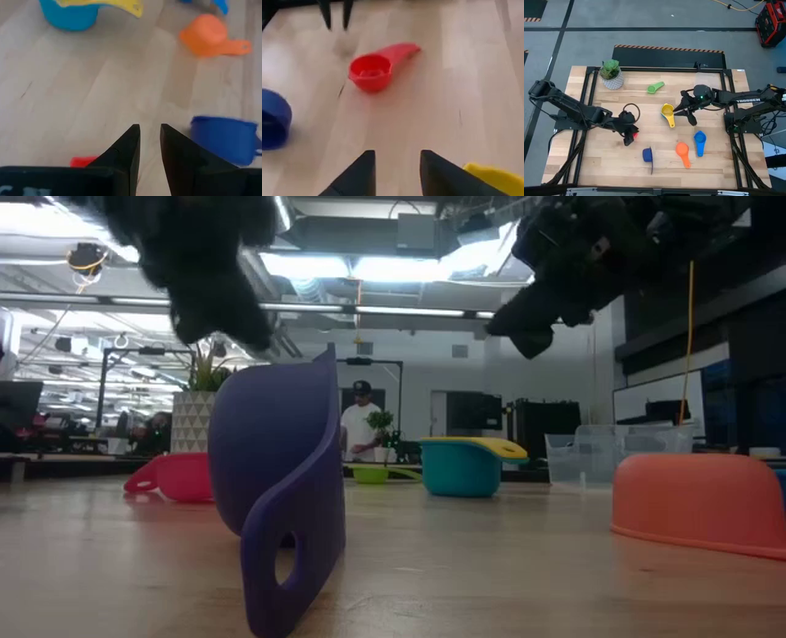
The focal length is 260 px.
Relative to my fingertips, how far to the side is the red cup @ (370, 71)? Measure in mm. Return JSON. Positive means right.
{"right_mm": -20}
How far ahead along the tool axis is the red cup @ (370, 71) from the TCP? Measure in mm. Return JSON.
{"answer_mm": 287}
